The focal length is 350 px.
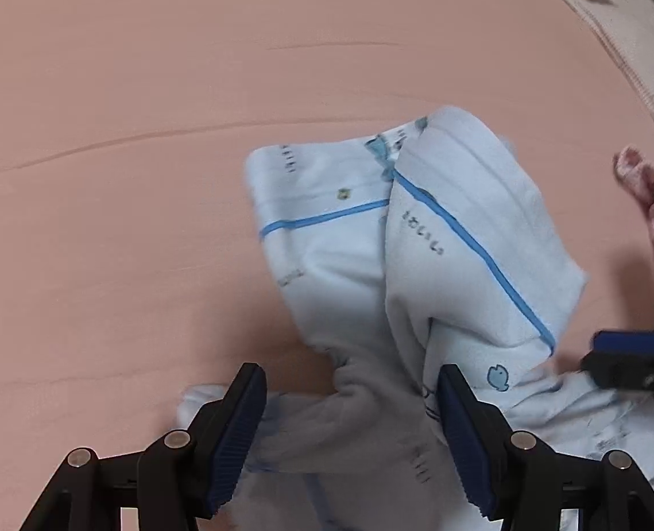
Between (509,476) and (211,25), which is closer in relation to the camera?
(509,476)

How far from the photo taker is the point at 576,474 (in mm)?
56

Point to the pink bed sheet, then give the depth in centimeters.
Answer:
[151,86], 15.5 centimeters

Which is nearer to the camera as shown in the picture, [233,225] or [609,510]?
[609,510]

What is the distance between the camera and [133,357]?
12.2 centimetres

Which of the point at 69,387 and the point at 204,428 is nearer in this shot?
the point at 204,428

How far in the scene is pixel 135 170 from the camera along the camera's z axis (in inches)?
5.59

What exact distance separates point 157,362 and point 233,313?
1.47 inches

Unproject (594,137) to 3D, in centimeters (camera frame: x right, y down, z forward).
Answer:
(23.4, -11.6, 23.2)

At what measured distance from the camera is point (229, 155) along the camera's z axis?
0.153 meters

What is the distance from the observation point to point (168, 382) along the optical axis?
12.3 cm

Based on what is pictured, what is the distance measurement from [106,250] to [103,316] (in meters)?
0.028

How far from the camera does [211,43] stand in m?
0.170

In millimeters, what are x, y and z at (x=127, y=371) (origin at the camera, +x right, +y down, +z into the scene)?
(-80, 41, 120)

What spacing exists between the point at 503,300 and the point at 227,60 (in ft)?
0.597

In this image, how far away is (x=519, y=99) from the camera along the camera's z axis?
21.4 centimetres

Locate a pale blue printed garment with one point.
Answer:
(410, 240)

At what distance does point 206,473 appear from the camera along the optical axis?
0.064 meters
